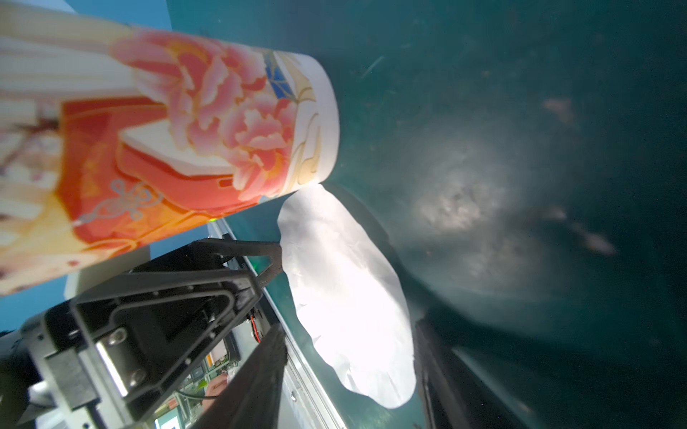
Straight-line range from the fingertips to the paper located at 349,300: 2.8 cm.
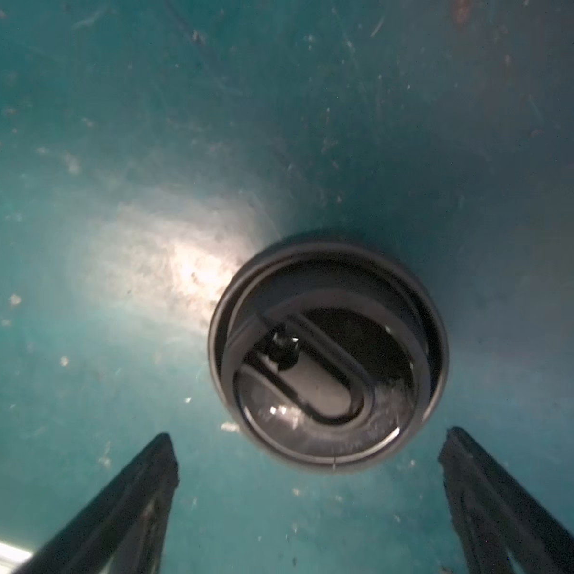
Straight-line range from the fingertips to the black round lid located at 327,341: 3.4 cm.
